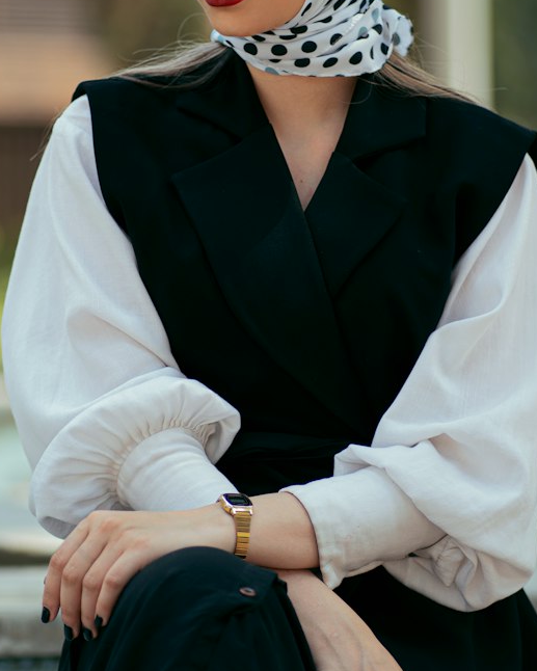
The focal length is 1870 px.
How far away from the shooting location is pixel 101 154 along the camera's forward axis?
93.9 inches

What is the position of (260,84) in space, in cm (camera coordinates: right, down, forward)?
(-1, -34, 253)

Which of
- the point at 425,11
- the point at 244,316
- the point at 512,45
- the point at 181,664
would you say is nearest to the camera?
the point at 181,664

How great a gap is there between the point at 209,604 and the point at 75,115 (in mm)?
744

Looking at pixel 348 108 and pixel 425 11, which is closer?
pixel 348 108

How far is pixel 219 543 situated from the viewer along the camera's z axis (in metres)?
2.15

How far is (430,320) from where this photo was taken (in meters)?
2.36

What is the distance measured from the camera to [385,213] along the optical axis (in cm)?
237

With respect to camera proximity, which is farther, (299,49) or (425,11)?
(425,11)

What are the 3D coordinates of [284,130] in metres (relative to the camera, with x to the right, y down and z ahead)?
(0.02, -0.28, 2.52)

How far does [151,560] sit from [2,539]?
7.79 ft

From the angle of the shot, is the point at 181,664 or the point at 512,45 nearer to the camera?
the point at 181,664

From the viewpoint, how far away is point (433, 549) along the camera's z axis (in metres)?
2.27

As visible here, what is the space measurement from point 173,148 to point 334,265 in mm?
274

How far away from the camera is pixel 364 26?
98.9 inches

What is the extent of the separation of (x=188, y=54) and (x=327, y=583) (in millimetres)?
813

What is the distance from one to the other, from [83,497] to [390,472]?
38 cm

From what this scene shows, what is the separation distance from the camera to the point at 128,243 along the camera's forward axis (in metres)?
2.38

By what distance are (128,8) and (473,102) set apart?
16.5 meters

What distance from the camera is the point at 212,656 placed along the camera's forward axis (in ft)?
6.42

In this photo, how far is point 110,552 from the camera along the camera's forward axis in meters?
2.11

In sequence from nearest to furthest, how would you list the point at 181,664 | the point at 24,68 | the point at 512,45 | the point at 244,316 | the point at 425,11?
the point at 181,664
the point at 244,316
the point at 425,11
the point at 24,68
the point at 512,45

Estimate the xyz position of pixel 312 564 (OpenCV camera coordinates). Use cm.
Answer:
(5, 27, 221)
